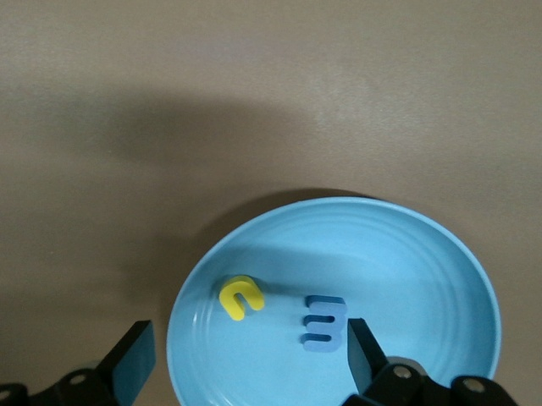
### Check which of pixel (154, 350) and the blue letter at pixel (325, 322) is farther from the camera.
The blue letter at pixel (325, 322) is the more distant one.

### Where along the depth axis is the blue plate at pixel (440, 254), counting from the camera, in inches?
Somewhere near 7 in.

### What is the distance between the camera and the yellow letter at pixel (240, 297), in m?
0.20 m or so.

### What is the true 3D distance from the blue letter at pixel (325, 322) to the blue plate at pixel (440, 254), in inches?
That's roughly 3 in.

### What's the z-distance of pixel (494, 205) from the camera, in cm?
20 cm, roughly.

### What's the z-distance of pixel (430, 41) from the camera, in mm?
That's 173 mm.

